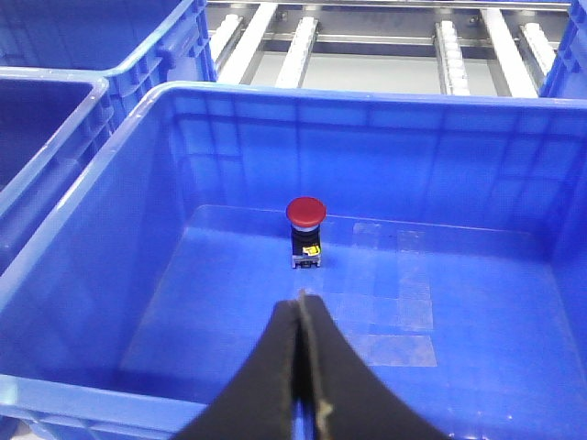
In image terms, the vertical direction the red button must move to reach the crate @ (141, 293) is down.
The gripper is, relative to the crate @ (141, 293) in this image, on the right.
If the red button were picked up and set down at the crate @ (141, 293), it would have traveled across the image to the left.
